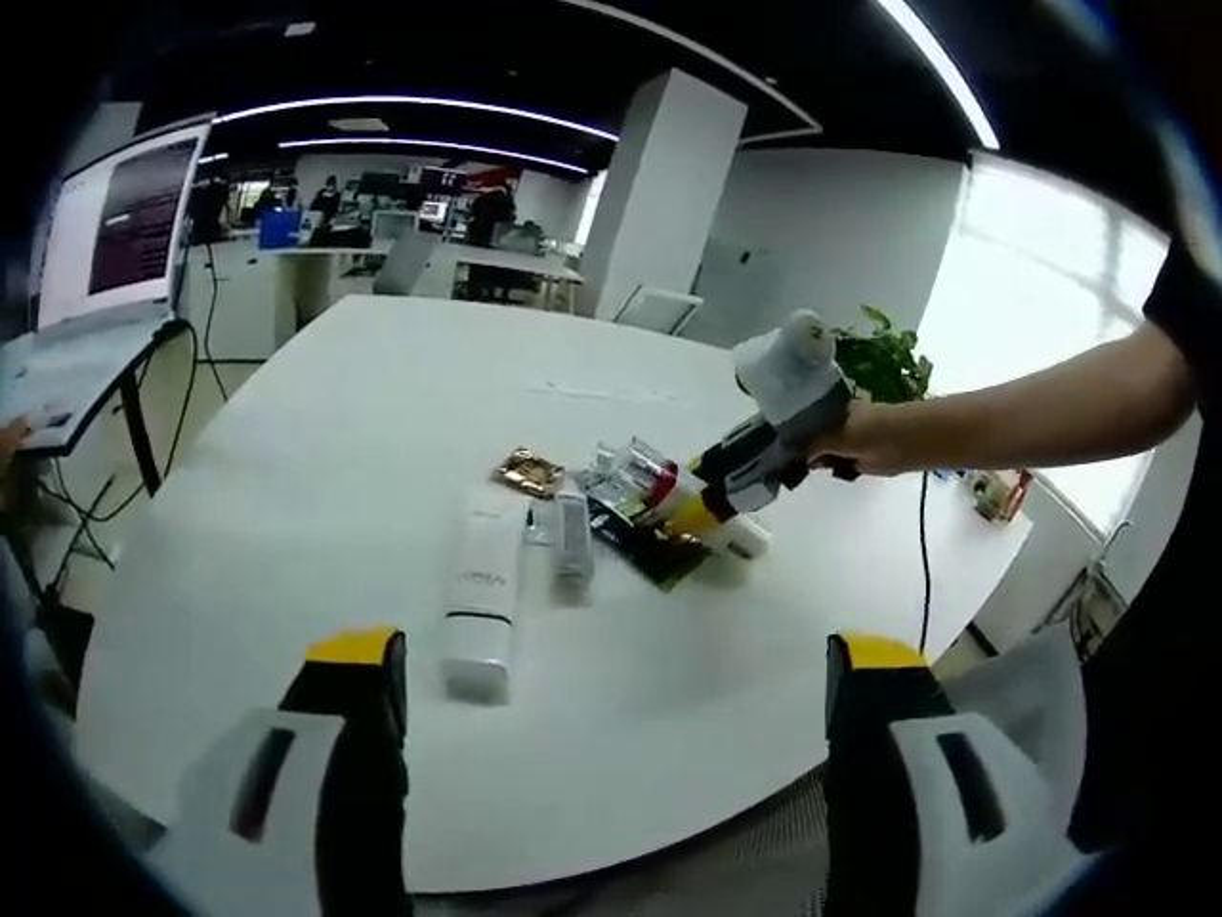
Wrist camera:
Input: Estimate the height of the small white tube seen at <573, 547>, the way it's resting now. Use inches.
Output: 1.3
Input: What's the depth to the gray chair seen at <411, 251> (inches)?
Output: 67.4
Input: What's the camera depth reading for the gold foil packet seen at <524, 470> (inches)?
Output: 16.0
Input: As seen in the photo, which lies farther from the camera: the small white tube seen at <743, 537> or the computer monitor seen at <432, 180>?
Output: computer monitor
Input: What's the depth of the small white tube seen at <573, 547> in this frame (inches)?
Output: 11.6
